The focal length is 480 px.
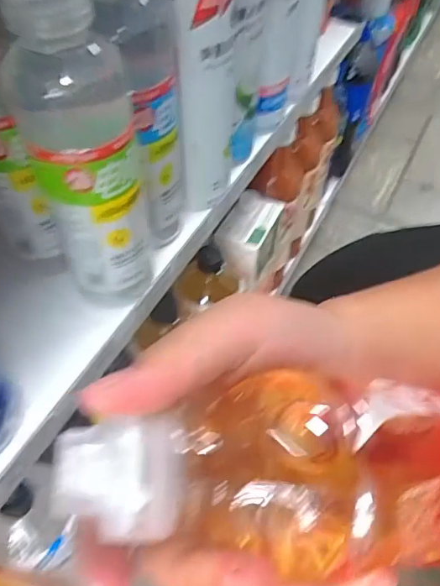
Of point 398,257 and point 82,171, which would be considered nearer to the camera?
point 82,171

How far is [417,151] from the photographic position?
1155 mm

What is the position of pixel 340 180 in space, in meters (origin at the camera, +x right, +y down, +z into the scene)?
(0.239, -0.223, 0.966)

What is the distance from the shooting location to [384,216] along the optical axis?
1073 mm

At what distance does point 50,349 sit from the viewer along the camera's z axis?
1.153 ft

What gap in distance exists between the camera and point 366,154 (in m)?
1.09

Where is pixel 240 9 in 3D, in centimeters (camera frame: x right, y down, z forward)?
(1.5, -21.0, 37.3)

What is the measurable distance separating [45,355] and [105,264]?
8.5 cm

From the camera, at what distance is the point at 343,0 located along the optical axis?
692 millimetres

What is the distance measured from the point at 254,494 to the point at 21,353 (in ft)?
0.85

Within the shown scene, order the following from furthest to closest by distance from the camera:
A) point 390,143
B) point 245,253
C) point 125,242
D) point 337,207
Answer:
1. point 390,143
2. point 337,207
3. point 245,253
4. point 125,242

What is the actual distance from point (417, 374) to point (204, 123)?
0.852 feet

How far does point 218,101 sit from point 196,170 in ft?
0.18

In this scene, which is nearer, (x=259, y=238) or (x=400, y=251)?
(x=400, y=251)

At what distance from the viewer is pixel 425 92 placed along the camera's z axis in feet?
4.70

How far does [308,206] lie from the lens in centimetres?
75.4

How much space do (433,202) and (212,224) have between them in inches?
33.15

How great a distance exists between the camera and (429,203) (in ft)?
3.62

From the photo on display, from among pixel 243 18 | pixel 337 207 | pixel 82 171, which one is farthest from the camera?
pixel 337 207

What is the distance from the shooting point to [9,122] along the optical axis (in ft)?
0.94

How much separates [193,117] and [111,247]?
0.410ft

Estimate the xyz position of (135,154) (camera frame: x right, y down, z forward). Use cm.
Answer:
(-5.7, -9.3, 32.8)

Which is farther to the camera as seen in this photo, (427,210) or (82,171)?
(427,210)
